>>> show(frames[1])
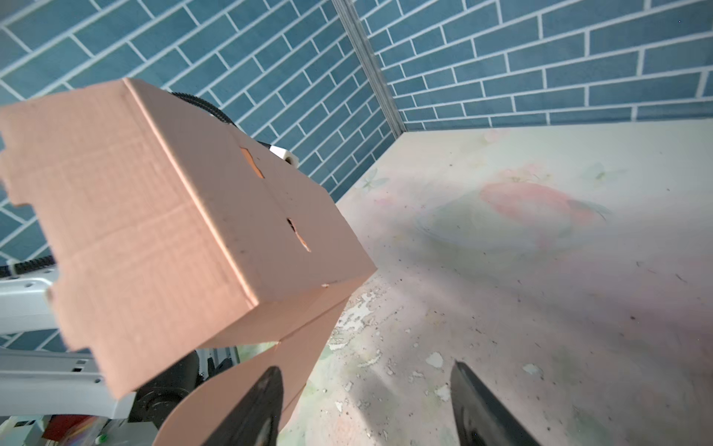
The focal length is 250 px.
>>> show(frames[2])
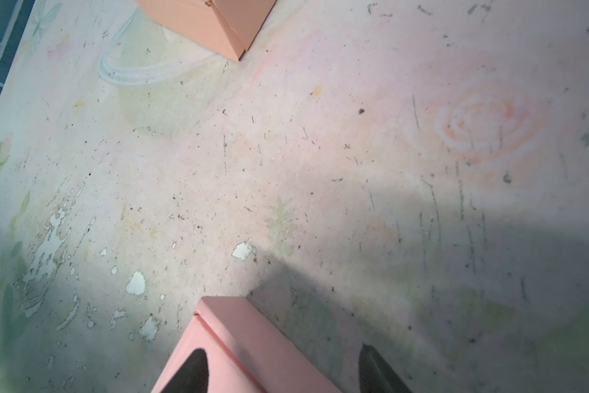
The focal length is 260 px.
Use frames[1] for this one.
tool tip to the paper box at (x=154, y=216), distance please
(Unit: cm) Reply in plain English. From the fingertips, the distance to the paper box at (x=154, y=216) comes to 8.6 centimetres.
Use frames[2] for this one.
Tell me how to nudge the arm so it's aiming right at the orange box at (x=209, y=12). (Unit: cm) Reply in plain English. To line the gripper up with the orange box at (x=209, y=12), it should move 4.3 centimetres to the left and 12.2 centimetres up.
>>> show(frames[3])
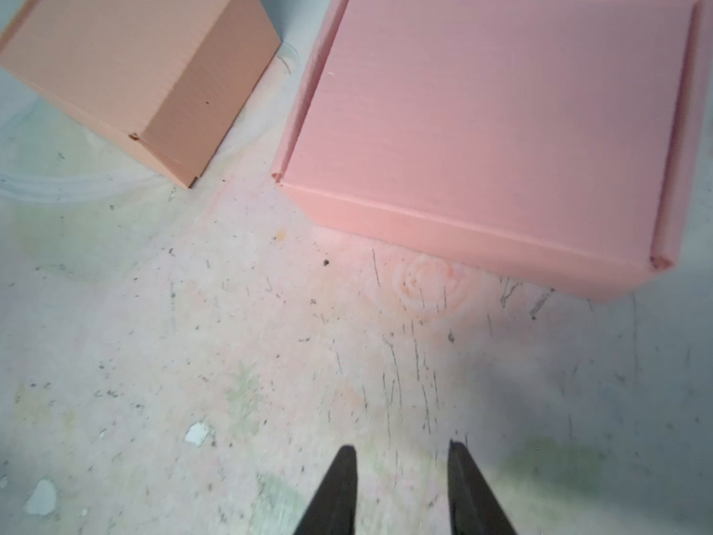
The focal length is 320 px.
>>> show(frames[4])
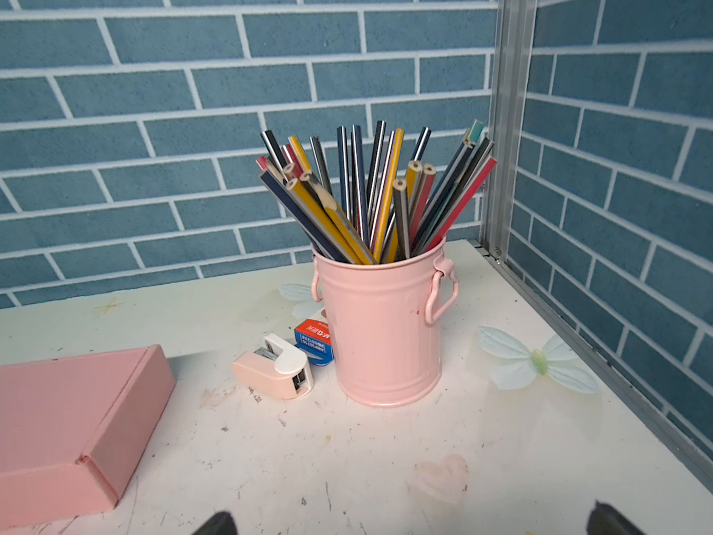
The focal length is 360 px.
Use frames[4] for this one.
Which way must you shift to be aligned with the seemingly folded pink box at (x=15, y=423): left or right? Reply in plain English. To line up with the seemingly folded pink box at (x=15, y=423), the gripper must shift left.
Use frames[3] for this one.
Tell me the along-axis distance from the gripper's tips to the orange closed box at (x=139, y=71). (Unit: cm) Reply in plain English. For the fingertips to be even with the orange closed box at (x=139, y=71), the arm must advance 14.4 centimetres.
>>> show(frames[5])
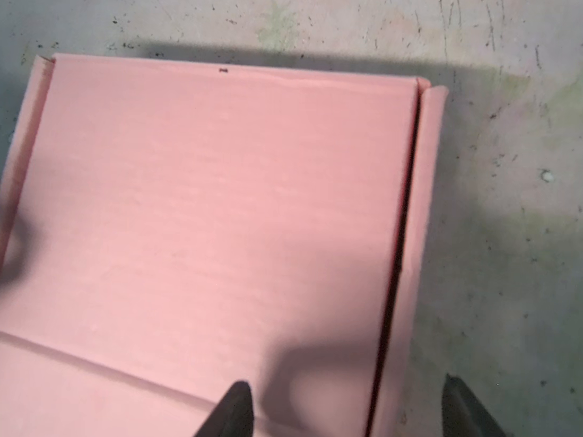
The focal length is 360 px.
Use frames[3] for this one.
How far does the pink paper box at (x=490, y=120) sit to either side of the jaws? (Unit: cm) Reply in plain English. The sideways correction needed to align the end effector with the pink paper box at (x=490, y=120) is 3.9 centimetres to the right.
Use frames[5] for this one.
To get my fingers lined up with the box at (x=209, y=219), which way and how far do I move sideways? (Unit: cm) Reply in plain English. The arm's lateral step to align the jaws with the box at (x=209, y=219) is 4.1 centimetres to the left.
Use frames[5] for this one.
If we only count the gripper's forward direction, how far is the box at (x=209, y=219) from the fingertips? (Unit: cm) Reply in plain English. Measured along the approach axis, the fingertips are short of the box at (x=209, y=219) by 3.9 centimetres.
